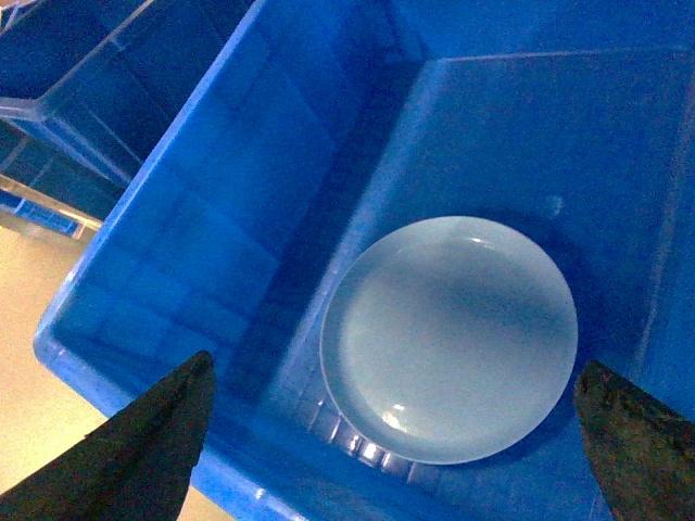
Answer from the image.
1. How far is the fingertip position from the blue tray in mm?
360
